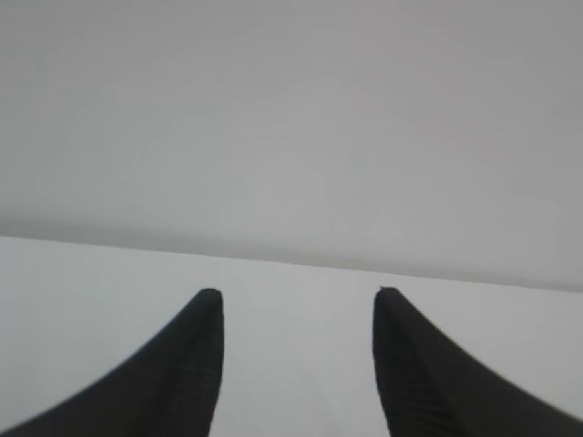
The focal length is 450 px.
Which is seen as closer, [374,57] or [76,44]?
[76,44]

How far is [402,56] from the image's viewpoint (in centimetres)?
36.2

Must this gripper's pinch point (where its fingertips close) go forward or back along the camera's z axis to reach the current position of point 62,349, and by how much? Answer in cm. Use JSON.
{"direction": "forward", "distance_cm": 14.2}

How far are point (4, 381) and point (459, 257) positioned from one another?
0.490 meters

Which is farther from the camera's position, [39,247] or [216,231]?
[216,231]

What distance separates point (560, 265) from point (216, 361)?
66.9 centimetres

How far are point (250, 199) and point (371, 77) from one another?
0.150 meters

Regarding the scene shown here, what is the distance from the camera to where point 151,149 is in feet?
1.156

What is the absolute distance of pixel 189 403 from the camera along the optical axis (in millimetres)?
88

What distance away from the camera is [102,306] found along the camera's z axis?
30.1 cm

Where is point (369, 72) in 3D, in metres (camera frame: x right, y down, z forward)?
(0.063, -0.106, 0.362)

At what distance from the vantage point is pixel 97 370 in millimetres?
259

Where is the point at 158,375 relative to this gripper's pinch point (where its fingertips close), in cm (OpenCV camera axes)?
(-2.5, -0.2, -4.2)

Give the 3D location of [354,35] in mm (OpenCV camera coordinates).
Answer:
(48, -126, 339)

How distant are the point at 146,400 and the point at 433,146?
40.6 centimetres

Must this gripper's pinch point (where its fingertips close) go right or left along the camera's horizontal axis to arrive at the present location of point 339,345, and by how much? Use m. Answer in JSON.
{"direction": "right", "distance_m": 0.037}

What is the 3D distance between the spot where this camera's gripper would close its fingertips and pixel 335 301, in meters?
0.304

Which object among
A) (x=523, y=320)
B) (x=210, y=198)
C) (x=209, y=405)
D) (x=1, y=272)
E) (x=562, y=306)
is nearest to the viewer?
(x=209, y=405)

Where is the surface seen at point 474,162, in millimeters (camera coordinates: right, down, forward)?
(189, -42, 465)

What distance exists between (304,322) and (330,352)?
33 millimetres

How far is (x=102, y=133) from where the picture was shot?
0.334 meters

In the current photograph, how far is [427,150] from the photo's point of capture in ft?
1.427

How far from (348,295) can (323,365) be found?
0.105 m

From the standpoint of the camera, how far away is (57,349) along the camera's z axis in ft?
0.857

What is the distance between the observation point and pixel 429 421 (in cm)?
7.6

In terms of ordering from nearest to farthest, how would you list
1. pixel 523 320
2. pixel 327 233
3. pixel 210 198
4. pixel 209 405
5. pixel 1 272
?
1. pixel 209 405
2. pixel 1 272
3. pixel 210 198
4. pixel 327 233
5. pixel 523 320
